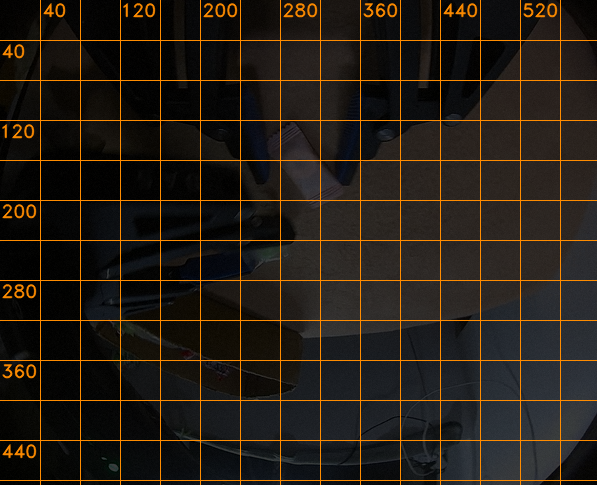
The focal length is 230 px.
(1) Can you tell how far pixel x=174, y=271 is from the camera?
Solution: around 4.9 inches
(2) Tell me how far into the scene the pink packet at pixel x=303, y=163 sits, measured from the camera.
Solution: around 4.6 inches
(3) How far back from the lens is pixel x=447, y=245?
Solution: around 5.8 inches
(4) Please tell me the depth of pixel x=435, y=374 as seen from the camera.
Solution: around 18.2 inches
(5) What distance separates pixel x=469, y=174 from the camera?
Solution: around 4.4 inches
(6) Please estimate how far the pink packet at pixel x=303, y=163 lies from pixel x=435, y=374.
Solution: around 25.4 inches
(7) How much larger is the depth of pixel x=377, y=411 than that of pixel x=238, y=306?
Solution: around 8.6 inches
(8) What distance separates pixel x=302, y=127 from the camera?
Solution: around 4.3 inches
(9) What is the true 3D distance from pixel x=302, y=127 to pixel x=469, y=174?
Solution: around 4.2 inches
